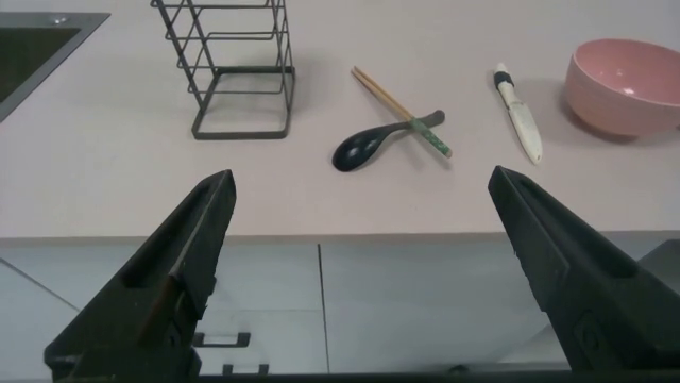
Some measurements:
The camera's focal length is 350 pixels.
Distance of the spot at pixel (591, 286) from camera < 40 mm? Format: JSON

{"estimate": false}

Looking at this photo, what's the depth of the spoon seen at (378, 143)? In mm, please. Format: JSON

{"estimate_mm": 389}

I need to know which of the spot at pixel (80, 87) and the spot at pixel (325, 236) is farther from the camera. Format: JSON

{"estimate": "spot at pixel (80, 87)"}

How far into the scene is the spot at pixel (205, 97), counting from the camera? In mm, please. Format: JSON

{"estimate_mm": 463}

